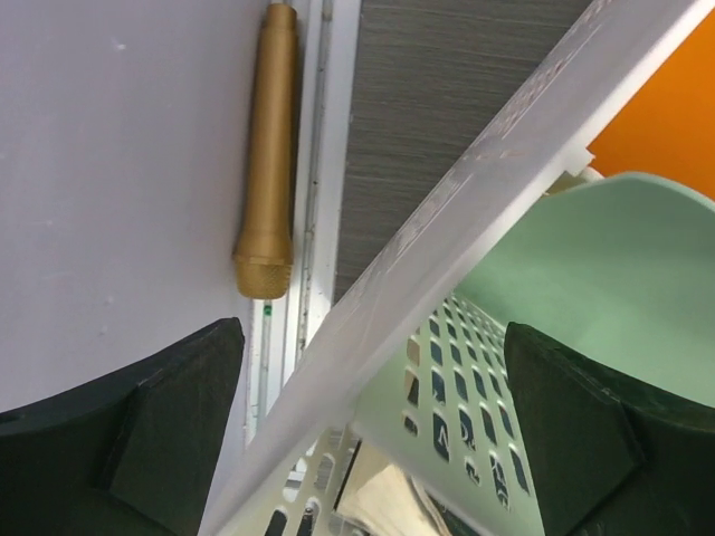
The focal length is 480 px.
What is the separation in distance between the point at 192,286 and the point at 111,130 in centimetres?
13.3

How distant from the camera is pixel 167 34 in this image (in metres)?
0.26

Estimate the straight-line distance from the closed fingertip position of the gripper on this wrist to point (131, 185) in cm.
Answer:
16.2

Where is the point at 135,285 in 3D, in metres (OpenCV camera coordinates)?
(-0.118, 0.009, 0.263)

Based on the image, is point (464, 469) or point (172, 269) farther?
point (172, 269)

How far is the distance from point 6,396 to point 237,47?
10.62 inches

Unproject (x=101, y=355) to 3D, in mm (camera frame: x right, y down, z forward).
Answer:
(-125, 43, 240)

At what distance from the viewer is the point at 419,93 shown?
0.36m

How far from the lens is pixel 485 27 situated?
345mm

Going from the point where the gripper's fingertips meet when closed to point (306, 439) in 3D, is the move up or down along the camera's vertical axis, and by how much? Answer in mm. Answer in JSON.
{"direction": "down", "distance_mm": 22}

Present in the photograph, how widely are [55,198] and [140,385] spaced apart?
14.0 cm

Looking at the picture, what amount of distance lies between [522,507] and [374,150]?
28.6 centimetres

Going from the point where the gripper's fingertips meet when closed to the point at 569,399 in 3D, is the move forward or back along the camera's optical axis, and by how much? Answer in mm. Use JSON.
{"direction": "back", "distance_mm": 53}

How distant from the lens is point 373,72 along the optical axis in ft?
1.19

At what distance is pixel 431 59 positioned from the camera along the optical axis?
1.163ft

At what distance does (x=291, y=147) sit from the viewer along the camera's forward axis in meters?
0.40

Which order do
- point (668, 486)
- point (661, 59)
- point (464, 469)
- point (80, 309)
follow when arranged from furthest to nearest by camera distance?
point (80, 309) → point (464, 469) → point (661, 59) → point (668, 486)

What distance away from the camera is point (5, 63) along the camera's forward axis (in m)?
0.16

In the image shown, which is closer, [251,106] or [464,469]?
[464,469]

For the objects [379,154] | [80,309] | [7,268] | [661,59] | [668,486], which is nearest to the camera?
[668,486]

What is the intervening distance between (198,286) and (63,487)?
28.4 cm

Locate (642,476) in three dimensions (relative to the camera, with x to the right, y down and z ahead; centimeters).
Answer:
(4.2, 3.1, 6.9)

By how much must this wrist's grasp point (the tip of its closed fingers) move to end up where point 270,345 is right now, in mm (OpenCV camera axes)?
(-82, 52, 295)

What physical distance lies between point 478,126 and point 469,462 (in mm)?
278

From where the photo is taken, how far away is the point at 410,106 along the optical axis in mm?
363

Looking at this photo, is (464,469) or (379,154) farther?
(379,154)

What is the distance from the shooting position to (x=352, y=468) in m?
0.20
